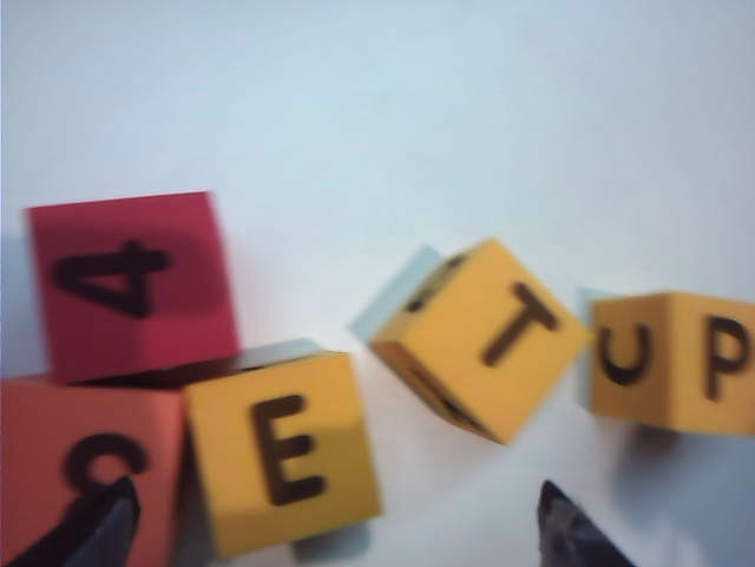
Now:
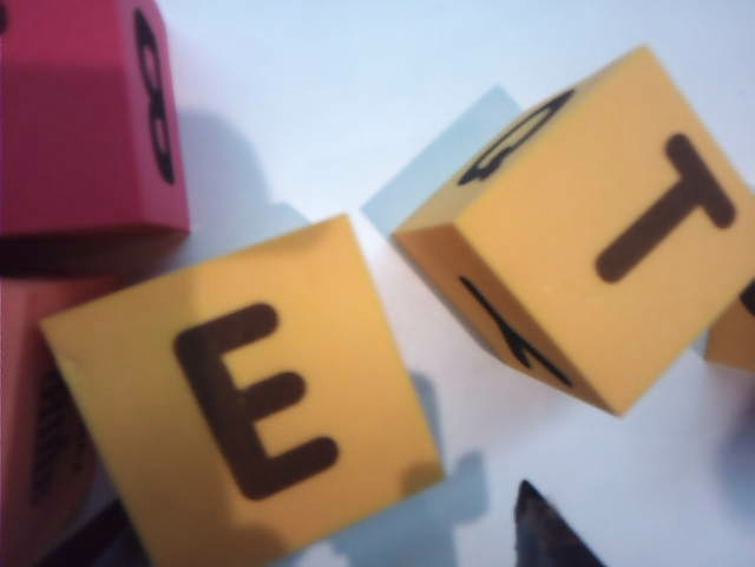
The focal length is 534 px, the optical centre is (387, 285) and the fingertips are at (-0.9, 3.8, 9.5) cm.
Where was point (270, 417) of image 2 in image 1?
[290, 459]
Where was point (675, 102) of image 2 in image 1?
[515, 265]
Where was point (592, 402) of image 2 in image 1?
[492, 439]
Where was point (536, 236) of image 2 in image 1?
[446, 345]
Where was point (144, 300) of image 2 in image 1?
[232, 389]
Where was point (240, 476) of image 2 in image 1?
[270, 490]
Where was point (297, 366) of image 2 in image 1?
[309, 432]
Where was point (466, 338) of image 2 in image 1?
[421, 408]
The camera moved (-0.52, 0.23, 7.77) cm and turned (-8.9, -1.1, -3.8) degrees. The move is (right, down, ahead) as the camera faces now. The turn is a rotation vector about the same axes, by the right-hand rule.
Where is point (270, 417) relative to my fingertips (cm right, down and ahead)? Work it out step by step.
Same point in image 1: (290, 459)
Lens distortion: small
With the camera's turn undone = (290, 459) rotated by (8.9, 1.1, 3.8) degrees = (296, 365)
Shift in y = 365 - 417 = -52 px
Pixels from centre = 365 - 285 = 80 px
Depth = (focal length * move down - pixels from centre * move ahead) / shift = (534 * 0.23 - 80 * 7.77) / (-52) = (122.82 - 621.6) / (-52) = -498.78 / (-52) = 9.6 cm
Right of the camera = (x - centre x) * depth / focal length = (270 - 387) * 9.6 / 534 = -2.1 cm
Down from the camera = (y - centre y) * depth / focal length = (417 - 285) * 9.6 / 534 = 2.4 cm
From the fingertips = (right, down, depth) - fingertips = (-2.1, 2.4, 9.6) - (-0.9, 3.8, 9.5) = (-1.2, -1.4, 0.1) cm
Between the fingers? maybe
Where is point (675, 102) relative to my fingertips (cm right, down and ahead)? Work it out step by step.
Same point in image 1: (515, 265)
Lens distortion: small
With the camera's turn undone = (515, 265) rotated by (8.9, 1.1, 3.8) degrees = (532, 190)
Shift in x = 532 - 675 = -143 px
Pixels from centre = 532 - 387 = 145 px
Depth = (focal length * move right - pixels from centre * move ahead) / shift = (534 * (-0.52) - 145 * 7.77) / (-143) = (-277.68 - 1126.65) / (-143) = -1404.33 / (-143) = 9.8 cm
Right of the camera = (x - centre x) * depth / focal length = (675 - 387) * 9.8 / 534 = 5.3 cm
Down from the camera = (y - centre y) * depth / focal length = (102 - 285) * 9.8 / 534 = -3.4 cm
From the fingertips = (right, down, depth) - fingertips = (5.3, -3.4, 9.8) - (-0.9, 3.8, 9.5) = (6.2, -7.2, 0.3) cm
Between the fingers? no
